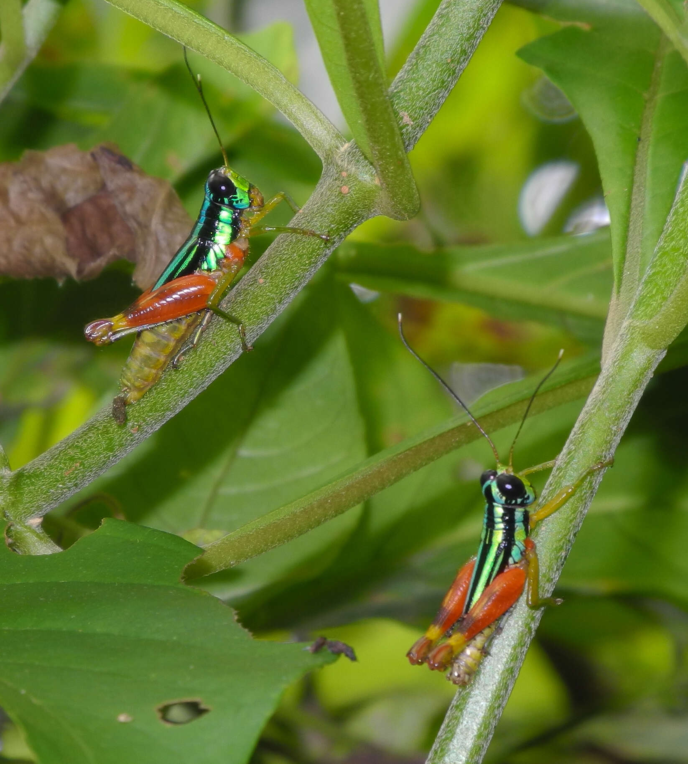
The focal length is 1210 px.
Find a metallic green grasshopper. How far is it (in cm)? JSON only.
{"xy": [191, 280], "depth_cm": 9.7}
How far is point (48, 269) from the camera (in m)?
0.105
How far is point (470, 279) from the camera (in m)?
0.119
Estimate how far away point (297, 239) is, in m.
0.083
